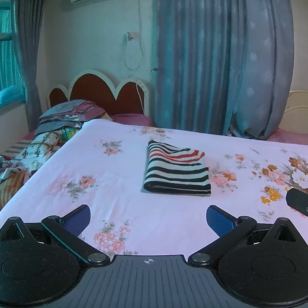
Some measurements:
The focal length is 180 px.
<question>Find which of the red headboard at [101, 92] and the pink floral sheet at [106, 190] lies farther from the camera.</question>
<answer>the red headboard</answer>
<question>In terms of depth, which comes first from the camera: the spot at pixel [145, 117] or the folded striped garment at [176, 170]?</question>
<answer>the folded striped garment at [176, 170]</answer>
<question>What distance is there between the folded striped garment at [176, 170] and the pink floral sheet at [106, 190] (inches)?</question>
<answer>approx. 9.6 inches</answer>
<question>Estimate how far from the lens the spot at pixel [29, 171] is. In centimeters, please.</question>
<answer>approx. 103.4 centimeters</answer>
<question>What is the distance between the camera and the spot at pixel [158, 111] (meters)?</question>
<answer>approx. 2.015 meters</answer>
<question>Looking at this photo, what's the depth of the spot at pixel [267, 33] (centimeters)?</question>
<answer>approx. 124.7 centimeters</answer>
